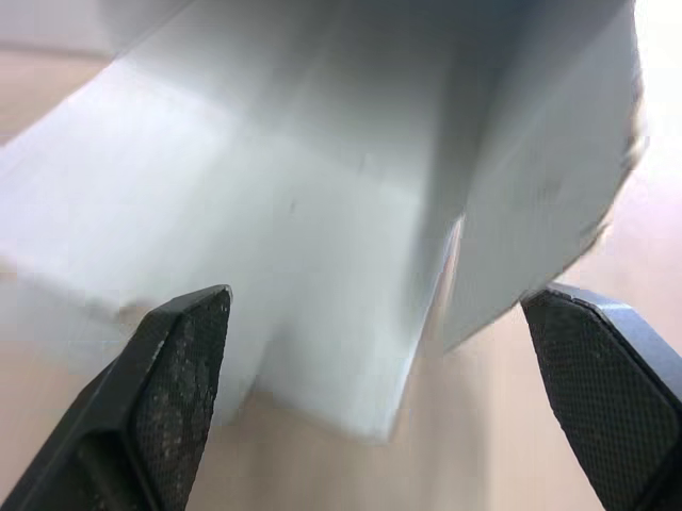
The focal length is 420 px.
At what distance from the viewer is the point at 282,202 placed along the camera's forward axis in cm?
14.1

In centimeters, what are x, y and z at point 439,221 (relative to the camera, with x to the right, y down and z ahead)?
(3.5, -1.3, 15.1)

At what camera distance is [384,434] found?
0.11 m

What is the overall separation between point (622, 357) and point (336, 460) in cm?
7.1

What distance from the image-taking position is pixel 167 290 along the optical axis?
11.6 cm

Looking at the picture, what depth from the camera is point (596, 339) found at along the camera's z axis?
0.230 ft

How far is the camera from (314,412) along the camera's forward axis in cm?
10.9

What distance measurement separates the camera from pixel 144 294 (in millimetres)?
114

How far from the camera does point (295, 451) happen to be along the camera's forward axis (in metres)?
0.10

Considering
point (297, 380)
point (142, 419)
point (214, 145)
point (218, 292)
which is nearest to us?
point (142, 419)

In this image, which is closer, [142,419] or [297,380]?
[142,419]

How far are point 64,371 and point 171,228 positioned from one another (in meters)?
0.05

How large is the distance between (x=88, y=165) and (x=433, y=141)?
0.411 feet

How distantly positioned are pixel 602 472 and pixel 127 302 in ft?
0.37

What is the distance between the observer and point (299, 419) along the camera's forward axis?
10.7cm

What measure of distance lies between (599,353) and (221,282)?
9.4cm

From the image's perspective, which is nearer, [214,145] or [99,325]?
[99,325]

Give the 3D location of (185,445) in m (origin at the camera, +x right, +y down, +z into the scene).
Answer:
(-0.027, 0.032, 0.071)

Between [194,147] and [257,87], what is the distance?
4.1cm

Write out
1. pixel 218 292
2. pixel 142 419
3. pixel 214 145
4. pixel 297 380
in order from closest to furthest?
1. pixel 142 419
2. pixel 218 292
3. pixel 297 380
4. pixel 214 145

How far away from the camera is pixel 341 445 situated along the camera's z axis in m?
0.11

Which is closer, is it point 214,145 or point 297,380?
point 297,380

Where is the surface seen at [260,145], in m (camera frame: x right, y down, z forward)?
(-0.030, -0.041, 0.152)
